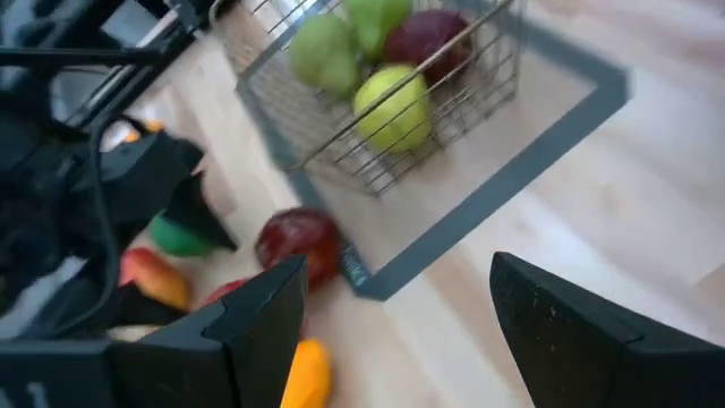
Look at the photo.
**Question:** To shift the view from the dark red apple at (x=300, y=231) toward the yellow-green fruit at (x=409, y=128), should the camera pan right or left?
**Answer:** Right

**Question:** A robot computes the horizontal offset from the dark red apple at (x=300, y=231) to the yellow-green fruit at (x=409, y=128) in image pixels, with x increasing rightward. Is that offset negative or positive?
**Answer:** Positive

